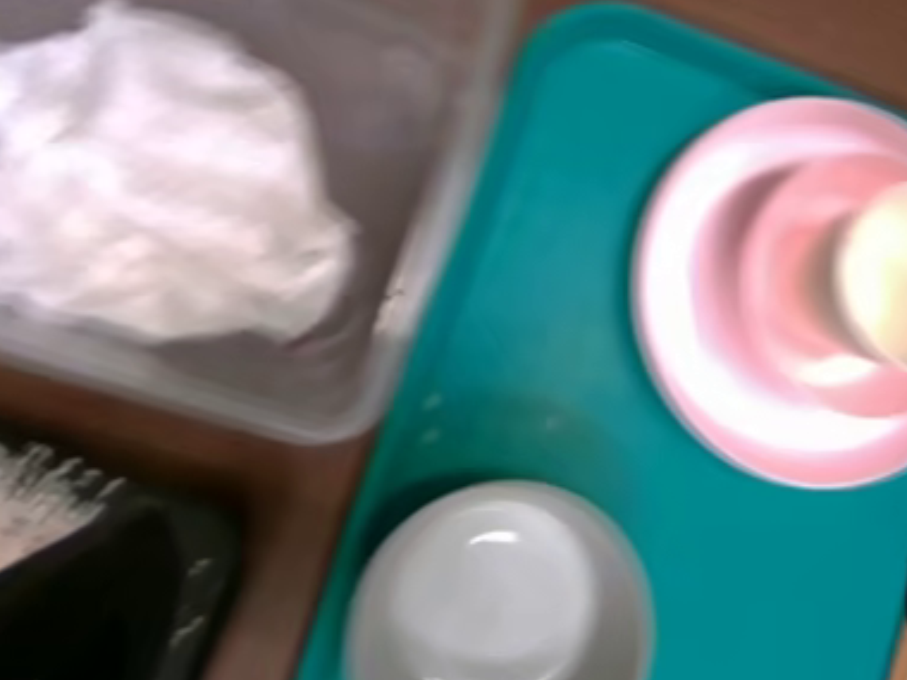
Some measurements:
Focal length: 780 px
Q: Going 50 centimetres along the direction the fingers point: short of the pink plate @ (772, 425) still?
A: nope
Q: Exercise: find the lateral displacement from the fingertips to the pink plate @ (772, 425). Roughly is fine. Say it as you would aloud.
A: right: eleven centimetres
